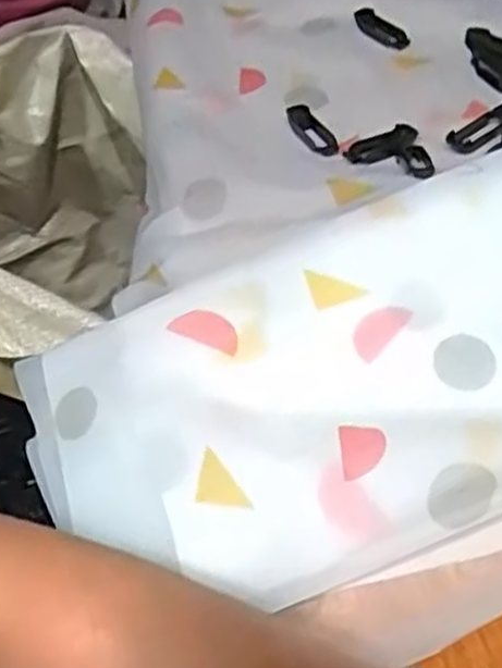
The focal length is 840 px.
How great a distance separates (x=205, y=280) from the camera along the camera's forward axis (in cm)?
47.5

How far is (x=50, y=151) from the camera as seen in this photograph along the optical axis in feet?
2.76

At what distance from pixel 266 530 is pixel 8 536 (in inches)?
4.53

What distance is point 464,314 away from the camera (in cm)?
43.9

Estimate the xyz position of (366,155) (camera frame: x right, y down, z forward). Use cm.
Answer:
(7.8, -12.2, 56.7)

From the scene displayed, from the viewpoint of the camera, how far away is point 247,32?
68.1cm

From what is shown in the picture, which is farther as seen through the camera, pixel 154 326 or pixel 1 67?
pixel 1 67

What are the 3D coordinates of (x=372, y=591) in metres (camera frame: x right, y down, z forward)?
(0.054, 0.113, 0.369)

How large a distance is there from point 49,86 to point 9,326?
10.64 inches

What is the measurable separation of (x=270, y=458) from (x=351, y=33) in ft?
1.40

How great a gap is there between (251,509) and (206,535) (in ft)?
0.08

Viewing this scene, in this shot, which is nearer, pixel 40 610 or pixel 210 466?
pixel 40 610

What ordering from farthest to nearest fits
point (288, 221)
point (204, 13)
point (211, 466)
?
1. point (204, 13)
2. point (288, 221)
3. point (211, 466)

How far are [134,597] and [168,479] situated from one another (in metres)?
0.11

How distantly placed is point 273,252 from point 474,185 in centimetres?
11.7

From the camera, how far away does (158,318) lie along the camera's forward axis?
1.482 feet

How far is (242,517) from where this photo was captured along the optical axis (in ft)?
1.24

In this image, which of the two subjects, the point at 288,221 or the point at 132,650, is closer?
the point at 132,650

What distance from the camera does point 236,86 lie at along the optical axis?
63.5 centimetres

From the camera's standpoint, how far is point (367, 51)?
26.00 inches

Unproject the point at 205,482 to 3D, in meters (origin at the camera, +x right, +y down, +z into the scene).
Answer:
(-0.021, 0.069, 0.388)

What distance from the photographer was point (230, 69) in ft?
2.14

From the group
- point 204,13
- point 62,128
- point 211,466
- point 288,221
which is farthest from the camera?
point 62,128
